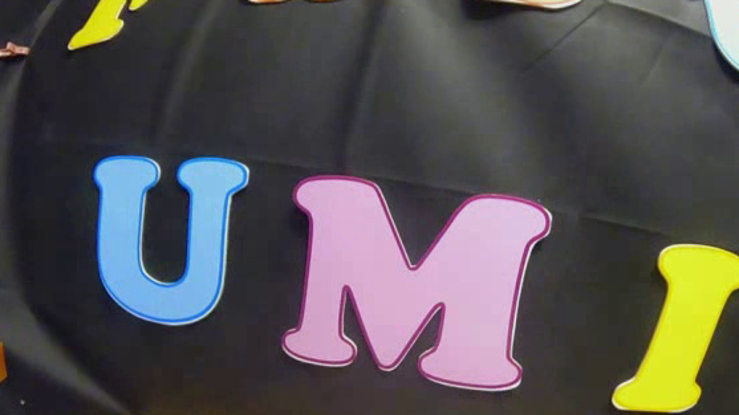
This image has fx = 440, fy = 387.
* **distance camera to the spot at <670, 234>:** 19 inches
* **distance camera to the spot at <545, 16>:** 21 inches
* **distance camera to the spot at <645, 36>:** 20 inches
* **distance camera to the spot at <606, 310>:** 20 inches
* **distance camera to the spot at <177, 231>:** 26 inches
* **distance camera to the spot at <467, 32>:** 23 inches
